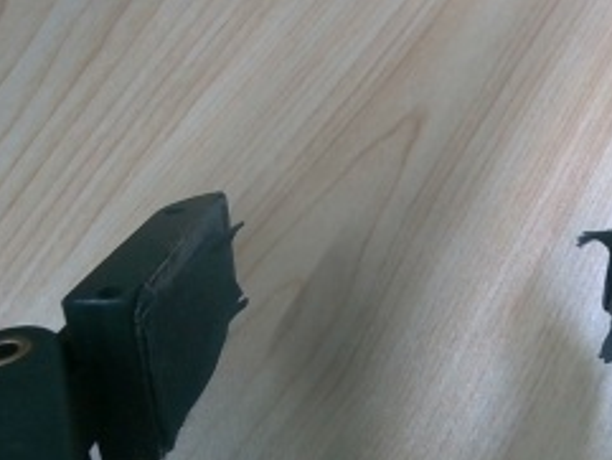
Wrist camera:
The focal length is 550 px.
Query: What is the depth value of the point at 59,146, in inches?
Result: 5.6
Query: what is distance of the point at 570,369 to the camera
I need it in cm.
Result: 10.5
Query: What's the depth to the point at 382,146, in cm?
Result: 13.0
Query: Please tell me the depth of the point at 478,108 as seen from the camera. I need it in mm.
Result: 130
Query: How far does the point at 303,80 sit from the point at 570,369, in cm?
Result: 9.2
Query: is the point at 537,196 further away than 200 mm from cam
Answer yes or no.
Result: No.
